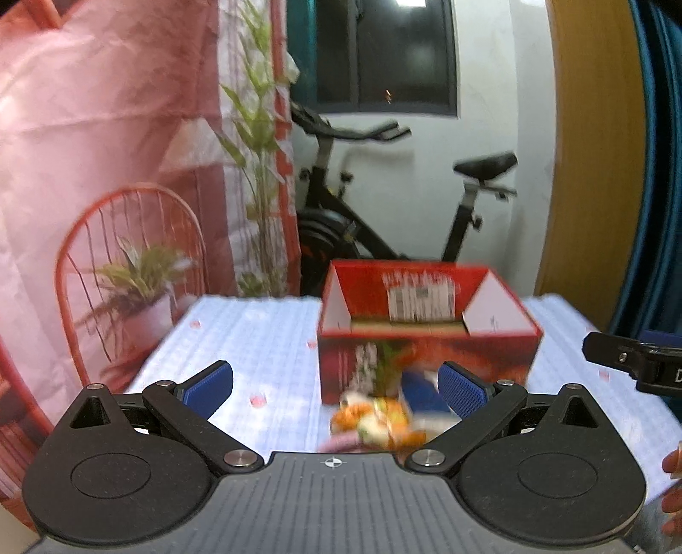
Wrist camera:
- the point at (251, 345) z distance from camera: 0.567 m
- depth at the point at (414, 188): 1.359 m
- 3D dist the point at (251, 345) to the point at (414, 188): 1.094 m
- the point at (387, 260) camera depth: 1.245 m
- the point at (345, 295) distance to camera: 0.599 m
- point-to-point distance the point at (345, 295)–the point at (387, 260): 0.685 m
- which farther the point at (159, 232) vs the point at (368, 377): the point at (159, 232)
